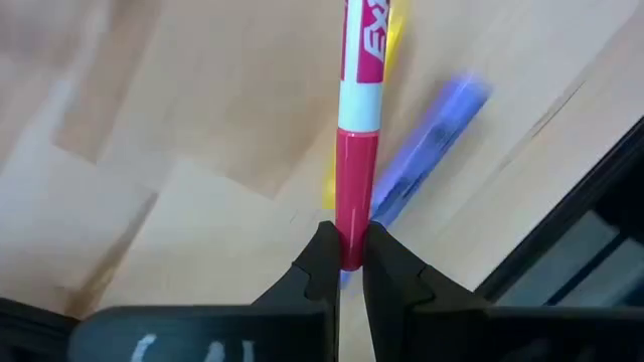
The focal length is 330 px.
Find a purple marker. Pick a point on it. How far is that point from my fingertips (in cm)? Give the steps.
Where the fingertips would meet: at (354, 241), depth ≈ 11.0 cm
Purple marker: at (428, 141), depth ≈ 15.0 cm
Forward = object depth - fingertip depth = 15.0 - 11.0 = 4.0 cm
Right of the fingertips ≈ 3.7 cm
Down from the fingertips ≈ -3.9 cm
Distance = √(forward² + right² + down²) = √(4.0² + 3.7² + (-3.9)²) = 6.7 cm
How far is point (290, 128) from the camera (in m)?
0.14
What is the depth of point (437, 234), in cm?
18.5
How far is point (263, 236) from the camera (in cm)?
16.6
